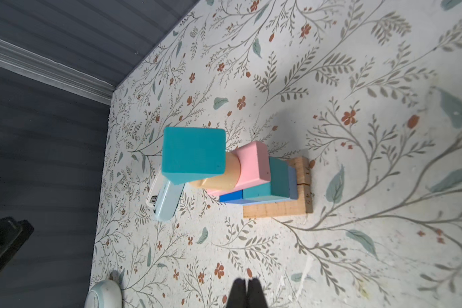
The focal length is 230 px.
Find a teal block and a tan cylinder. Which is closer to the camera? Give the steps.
Teal block: at (193, 158), depth: about 14.3 cm
Tan cylinder: at (224, 182), depth: about 16.9 cm
Compare the depths: 14.3 < 16.9
Answer: teal block
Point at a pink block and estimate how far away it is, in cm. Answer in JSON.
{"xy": [251, 154], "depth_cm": 17.2}
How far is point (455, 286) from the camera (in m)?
0.142
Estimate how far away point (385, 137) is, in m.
0.181
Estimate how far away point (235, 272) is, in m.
0.258
